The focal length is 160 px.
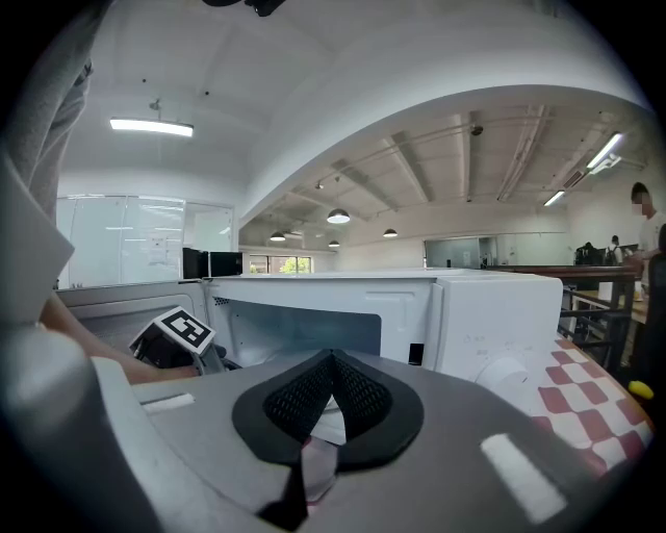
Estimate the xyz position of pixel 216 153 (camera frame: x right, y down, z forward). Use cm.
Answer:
(-230.8, -228.3, 226.7)

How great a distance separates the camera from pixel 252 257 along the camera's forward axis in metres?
4.83

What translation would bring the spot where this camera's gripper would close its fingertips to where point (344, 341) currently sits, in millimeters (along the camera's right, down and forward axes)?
(39, 153, 314)

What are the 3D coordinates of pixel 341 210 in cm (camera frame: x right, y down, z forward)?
(17.4, -125.5, 327.5)

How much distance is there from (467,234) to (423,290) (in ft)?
19.26

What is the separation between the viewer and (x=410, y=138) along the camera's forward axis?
2390mm

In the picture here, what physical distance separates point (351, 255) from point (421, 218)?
2806mm

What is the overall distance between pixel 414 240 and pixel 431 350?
218.76 inches

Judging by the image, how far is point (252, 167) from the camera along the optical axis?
8.359 ft

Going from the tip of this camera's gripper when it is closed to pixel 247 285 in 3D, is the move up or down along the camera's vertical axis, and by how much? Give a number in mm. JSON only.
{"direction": "up", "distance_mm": 30}

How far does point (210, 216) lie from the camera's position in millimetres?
2499

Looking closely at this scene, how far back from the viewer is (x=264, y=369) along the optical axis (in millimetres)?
77

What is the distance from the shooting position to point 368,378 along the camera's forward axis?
71mm

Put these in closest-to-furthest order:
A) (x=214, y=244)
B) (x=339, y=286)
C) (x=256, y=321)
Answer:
(x=339, y=286) → (x=256, y=321) → (x=214, y=244)

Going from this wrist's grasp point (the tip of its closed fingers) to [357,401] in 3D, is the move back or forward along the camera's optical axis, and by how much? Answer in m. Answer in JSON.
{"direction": "back", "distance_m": 0.031}

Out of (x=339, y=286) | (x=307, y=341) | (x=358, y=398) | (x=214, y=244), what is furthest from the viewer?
(x=214, y=244)

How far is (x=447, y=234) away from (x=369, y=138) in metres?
4.75

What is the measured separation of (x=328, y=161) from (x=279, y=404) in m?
1.85

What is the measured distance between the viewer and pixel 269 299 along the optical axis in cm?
18.2

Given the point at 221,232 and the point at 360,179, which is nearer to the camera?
the point at 221,232

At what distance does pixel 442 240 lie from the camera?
4.61 m

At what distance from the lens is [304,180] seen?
1.79 metres

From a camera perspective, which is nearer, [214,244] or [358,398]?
[358,398]

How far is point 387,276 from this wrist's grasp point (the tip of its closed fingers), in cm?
7.4

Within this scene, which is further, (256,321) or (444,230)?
(444,230)

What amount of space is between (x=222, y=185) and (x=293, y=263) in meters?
3.26

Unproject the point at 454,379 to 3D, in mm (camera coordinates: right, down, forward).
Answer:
(61, 56, 59)
